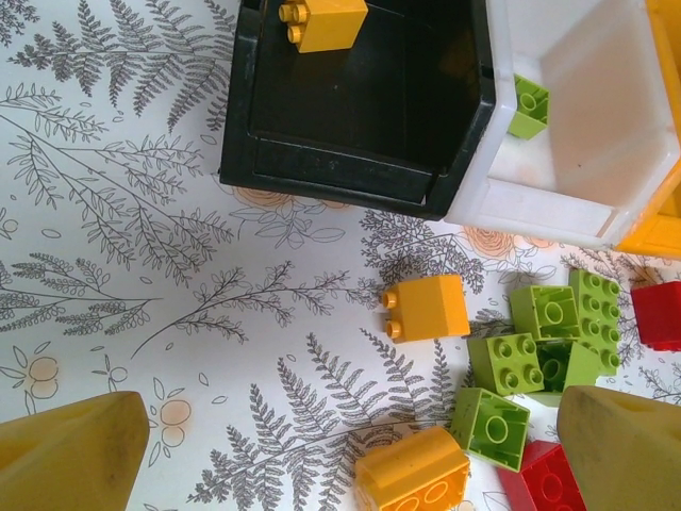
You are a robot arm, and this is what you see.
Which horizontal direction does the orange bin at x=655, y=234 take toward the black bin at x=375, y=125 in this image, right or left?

left

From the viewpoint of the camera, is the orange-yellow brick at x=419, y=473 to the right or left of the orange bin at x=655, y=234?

left

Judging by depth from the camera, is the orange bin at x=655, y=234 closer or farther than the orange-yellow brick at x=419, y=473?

farther

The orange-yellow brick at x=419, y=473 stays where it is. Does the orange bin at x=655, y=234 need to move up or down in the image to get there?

down

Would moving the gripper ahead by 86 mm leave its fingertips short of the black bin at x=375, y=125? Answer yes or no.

yes

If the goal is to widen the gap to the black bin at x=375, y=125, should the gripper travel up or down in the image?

down

